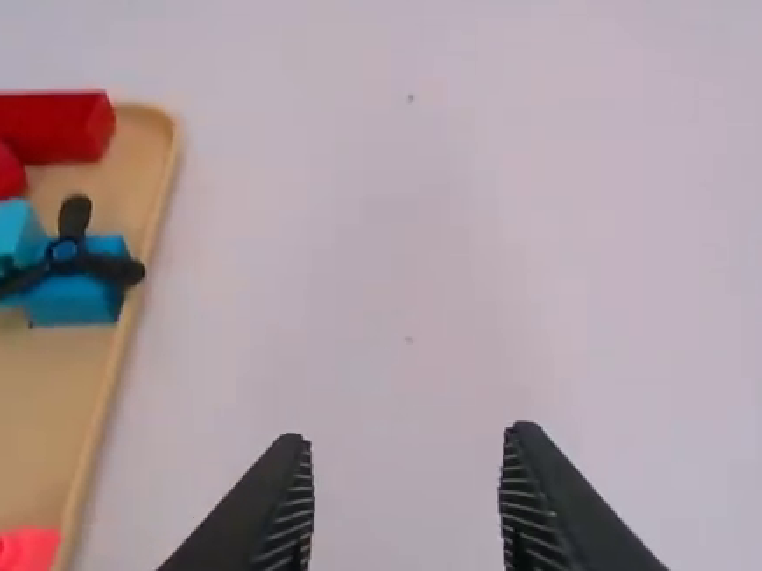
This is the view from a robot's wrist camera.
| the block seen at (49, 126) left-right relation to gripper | left |
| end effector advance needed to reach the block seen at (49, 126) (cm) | 23.9 |
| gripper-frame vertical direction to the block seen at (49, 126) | down |
